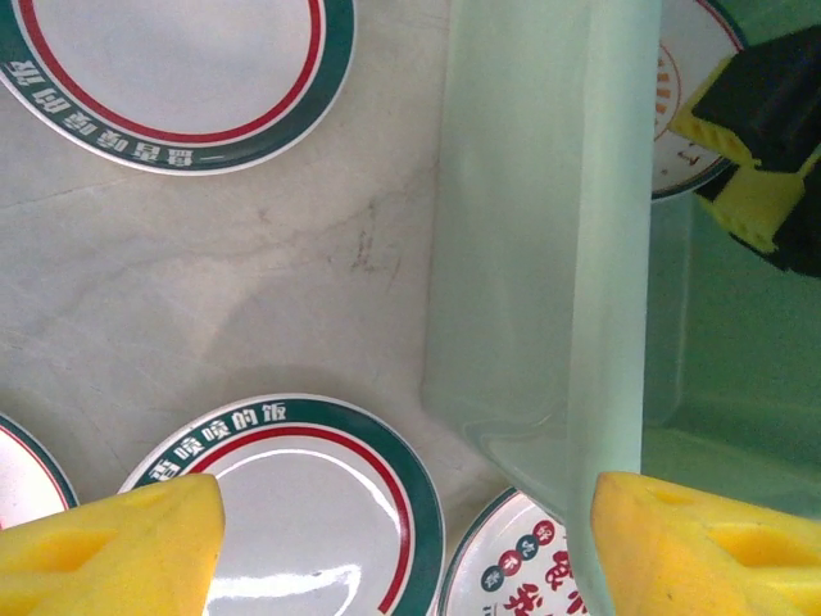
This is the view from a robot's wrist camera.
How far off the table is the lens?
The camera is at 29.0 centimetres.
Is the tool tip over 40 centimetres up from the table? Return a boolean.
False.
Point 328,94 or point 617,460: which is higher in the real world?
It's point 617,460.
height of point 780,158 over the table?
It's 14.4 centimetres up.
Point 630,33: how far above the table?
It's 19.0 centimetres up.
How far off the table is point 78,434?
Its height is 0.0 centimetres.
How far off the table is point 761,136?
It's 14.4 centimetres up.
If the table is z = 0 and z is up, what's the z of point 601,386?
It's 19.0 centimetres up.
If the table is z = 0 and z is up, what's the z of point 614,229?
Its height is 18.9 centimetres.
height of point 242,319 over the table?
It's 0.0 centimetres up.
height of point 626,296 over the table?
It's 19.1 centimetres up.
